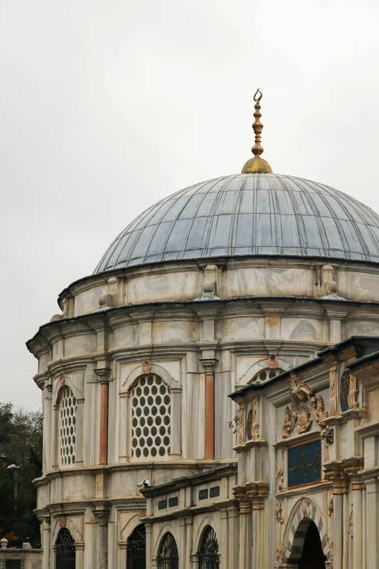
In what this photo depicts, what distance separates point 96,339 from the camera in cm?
3919

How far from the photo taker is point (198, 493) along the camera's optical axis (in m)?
30.4

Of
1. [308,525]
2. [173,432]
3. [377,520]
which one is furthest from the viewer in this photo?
[173,432]

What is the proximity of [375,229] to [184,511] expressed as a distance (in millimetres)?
13906

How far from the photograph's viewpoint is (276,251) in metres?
38.5

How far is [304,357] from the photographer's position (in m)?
36.6

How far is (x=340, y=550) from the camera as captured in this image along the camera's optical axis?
21875 millimetres

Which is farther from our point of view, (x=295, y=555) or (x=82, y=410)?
(x=82, y=410)

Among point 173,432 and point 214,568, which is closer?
point 214,568

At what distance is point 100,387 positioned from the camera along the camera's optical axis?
38.6m

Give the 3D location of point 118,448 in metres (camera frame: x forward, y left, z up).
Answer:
(37.47, 2.11, -4.89)

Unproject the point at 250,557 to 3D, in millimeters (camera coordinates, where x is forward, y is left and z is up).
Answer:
(26703, -1304, -5802)

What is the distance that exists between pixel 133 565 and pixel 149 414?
4.44m

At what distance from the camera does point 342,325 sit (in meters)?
36.9

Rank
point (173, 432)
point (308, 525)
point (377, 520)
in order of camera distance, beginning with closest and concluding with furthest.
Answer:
1. point (377, 520)
2. point (308, 525)
3. point (173, 432)

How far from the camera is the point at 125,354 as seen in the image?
37.8m

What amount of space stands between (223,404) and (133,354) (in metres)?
3.23

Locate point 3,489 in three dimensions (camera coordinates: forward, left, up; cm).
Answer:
(7388, 1095, -1204)

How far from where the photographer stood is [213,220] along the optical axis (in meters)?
39.7

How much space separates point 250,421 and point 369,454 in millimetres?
6506

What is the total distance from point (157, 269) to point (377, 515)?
18748mm

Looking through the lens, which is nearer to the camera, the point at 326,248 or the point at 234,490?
the point at 234,490

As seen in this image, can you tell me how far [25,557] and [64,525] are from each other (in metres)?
24.8
